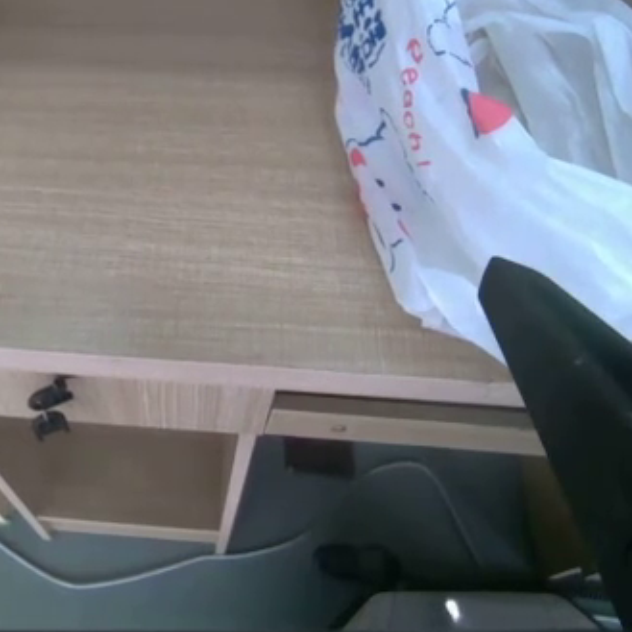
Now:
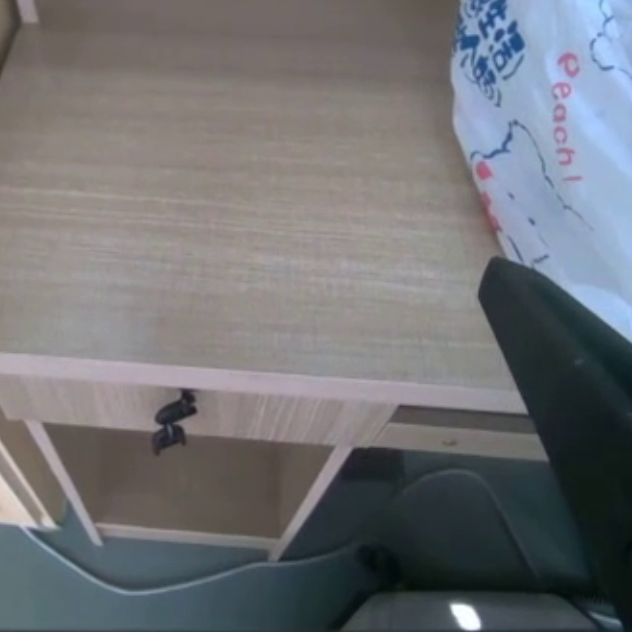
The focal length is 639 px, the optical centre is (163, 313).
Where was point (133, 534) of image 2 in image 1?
[79, 528]
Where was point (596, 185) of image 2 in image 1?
[440, 169]
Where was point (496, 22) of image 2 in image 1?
[365, 10]
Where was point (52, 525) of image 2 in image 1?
[0, 519]
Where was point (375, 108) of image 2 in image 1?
[267, 98]
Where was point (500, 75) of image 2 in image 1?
[367, 63]
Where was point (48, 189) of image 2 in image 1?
out of view
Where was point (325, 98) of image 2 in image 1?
[219, 89]
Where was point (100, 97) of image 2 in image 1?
out of view
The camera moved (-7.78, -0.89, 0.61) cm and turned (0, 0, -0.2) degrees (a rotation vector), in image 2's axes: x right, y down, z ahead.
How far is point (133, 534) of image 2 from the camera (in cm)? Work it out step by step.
Same point in image 1: (79, 528)
Lens distortion: small
Without the rotation = (79, 528) rotated by (0, 0, 0.2) degrees = (78, 528)
Disparity in x = 78 - 133 = -55 px
Pixels from centre = 78 - 163 = -85 px
Depth = (focal length * move right - pixels from centre * move ahead) / disparity = (639 * (-7.78) - (-85) * 0.61) / (-55) = (-4971.42 - (-51.85)) / (-55) = -4919.57 / (-55) = 89.4 cm
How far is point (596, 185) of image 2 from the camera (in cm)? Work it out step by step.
Same point in image 1: (440, 169)
Lens distortion: too large to triangulate
Estimated depth ~ 32.1 cm
